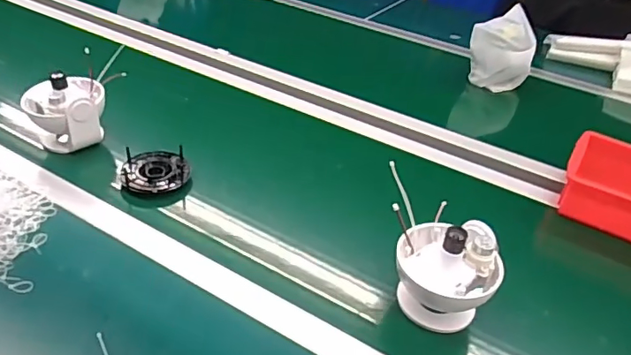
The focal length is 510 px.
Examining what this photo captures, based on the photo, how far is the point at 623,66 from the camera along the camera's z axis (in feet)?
3.622

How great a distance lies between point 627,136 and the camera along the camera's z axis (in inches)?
44.32

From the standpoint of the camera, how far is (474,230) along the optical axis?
585mm

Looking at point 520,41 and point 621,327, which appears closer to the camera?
point 621,327

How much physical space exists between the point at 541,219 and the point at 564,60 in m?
0.571

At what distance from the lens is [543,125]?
1.287 m

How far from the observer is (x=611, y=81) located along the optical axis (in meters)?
1.134

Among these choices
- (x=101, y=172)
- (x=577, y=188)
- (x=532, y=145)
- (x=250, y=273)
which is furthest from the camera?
(x=532, y=145)

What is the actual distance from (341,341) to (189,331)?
0.166m

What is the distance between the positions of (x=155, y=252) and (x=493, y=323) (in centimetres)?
56.7

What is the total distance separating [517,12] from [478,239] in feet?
2.232

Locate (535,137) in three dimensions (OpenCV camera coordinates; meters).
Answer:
(0.563, -0.103, 1.307)

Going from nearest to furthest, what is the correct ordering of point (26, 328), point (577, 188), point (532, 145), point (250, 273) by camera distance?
1. point (26, 328)
2. point (250, 273)
3. point (577, 188)
4. point (532, 145)

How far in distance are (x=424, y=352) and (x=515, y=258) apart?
0.301m

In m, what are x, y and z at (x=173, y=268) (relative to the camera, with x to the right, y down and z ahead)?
(-0.170, 0.109, 0.615)

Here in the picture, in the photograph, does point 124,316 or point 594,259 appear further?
point 594,259

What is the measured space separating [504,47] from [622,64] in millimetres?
312

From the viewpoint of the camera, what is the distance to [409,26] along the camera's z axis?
88.58 inches

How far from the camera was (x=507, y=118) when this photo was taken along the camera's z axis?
44.40 inches

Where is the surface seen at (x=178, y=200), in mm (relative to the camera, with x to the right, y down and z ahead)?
(-200, 33, 752)

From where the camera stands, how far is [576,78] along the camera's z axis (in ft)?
3.949

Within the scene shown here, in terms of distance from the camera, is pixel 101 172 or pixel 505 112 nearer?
pixel 101 172

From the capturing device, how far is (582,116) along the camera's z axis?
3.926ft
